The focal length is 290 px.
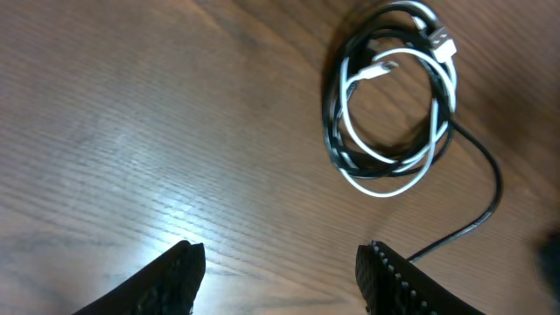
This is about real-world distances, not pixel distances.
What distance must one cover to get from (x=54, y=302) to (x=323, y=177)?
24.0 cm

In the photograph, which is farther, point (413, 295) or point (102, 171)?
point (102, 171)

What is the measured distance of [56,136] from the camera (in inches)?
7.57

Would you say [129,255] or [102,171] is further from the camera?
[129,255]

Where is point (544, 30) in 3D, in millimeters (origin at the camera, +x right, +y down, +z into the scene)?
(236, -115, 254)

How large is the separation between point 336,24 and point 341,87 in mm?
47

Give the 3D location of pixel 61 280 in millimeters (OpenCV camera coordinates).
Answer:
(-174, 97, 222)

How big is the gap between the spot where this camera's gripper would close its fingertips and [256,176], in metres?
0.140

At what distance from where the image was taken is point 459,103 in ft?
0.840

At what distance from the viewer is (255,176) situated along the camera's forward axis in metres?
0.233

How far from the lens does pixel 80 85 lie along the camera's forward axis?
0.187 meters

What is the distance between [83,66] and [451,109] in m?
0.288

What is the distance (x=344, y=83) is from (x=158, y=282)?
188 millimetres

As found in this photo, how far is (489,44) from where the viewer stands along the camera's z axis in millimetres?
246

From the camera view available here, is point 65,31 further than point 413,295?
Yes

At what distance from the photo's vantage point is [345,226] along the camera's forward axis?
267 millimetres

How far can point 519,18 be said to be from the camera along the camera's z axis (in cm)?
24.5

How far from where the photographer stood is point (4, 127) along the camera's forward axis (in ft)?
0.605

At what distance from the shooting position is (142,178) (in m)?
0.213

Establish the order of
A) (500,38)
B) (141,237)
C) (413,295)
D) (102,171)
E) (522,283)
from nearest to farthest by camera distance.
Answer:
(413,295) < (102,171) < (141,237) < (500,38) < (522,283)

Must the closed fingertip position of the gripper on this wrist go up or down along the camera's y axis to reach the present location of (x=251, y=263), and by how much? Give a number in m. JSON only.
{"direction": "down", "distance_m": 0.062}

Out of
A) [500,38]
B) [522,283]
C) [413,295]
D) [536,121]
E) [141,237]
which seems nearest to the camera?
[413,295]

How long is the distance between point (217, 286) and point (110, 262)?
90mm

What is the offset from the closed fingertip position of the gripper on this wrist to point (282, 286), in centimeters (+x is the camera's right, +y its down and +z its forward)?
(0.1, 8.9, 17.5)

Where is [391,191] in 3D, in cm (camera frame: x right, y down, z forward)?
(10.3, 3.1, 26.7)

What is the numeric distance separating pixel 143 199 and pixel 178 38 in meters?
0.122

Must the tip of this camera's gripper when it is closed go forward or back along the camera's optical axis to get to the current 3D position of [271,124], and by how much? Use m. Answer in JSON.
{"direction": "forward", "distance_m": 0.128}
